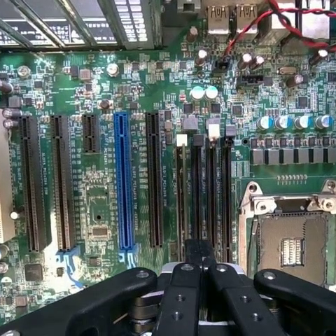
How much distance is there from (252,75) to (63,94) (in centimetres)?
12.7

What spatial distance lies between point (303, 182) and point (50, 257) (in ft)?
0.610

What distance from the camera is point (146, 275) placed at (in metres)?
0.102

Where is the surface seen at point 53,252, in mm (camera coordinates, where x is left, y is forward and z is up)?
(80, 194, -59)

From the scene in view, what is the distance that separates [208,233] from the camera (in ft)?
0.626

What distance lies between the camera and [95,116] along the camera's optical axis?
181 millimetres

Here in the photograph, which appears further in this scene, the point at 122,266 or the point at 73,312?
the point at 122,266

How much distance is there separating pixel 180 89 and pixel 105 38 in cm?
5.8

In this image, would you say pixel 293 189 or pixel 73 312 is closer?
pixel 73 312

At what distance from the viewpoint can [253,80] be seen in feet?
0.587

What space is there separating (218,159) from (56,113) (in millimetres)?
114

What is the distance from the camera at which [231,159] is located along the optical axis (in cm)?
19.1

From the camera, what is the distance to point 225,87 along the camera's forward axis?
18.8cm

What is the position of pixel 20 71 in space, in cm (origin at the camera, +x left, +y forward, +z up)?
(9.8, 18.5, 6.4)

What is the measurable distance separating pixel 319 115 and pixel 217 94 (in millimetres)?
75

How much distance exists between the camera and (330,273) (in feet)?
0.641

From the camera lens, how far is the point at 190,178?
7.46 inches

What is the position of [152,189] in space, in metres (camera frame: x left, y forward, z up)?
(0.010, 0.184, -0.014)

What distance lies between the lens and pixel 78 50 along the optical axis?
0.187 metres

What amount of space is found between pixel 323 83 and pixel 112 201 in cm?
16.9
